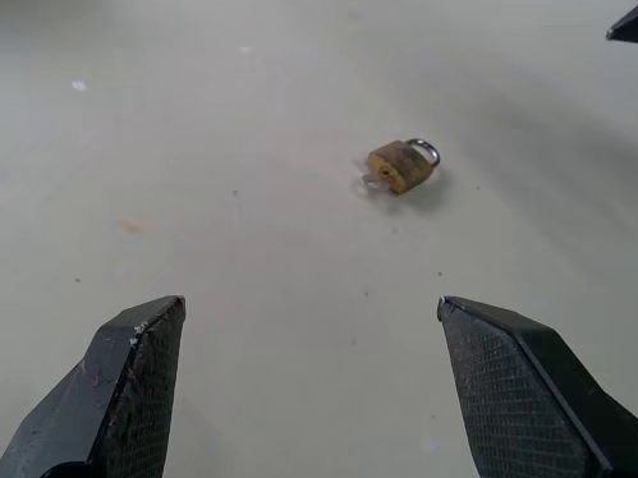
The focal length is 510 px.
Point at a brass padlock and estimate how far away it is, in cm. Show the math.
Location: (398, 166)
Edges: (389, 145), (411, 188)
Span in pixels = sqrt((411 - 389)^2 + (188 - 145)^2) = 48 px
Real span ≈ 2.2 cm
Depth = focal length * real span / span in pixels = 510 * 2.2 / 48 = 23.4 cm
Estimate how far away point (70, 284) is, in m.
0.15
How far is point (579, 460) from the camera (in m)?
0.06
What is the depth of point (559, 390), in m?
0.07
